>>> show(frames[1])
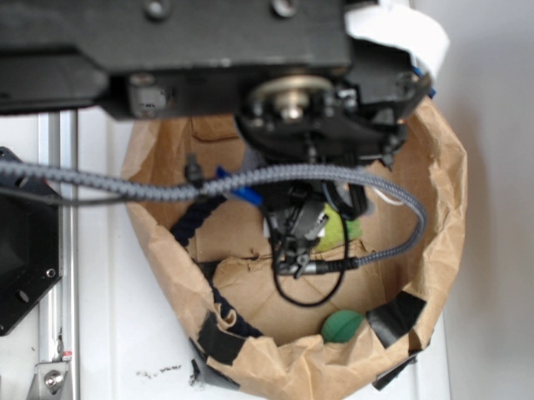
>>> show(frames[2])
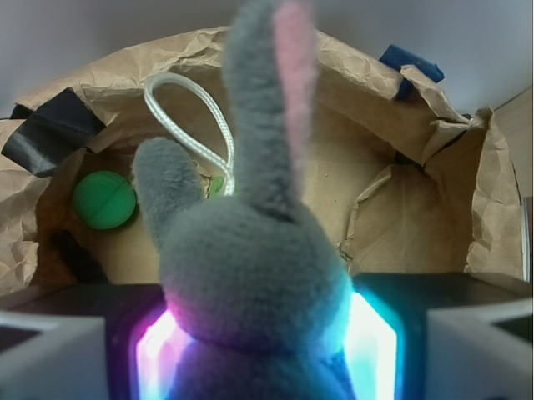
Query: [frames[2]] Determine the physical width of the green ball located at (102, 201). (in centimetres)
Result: 3.8 centimetres or so.
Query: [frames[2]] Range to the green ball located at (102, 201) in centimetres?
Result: Roughly 17.6 centimetres.
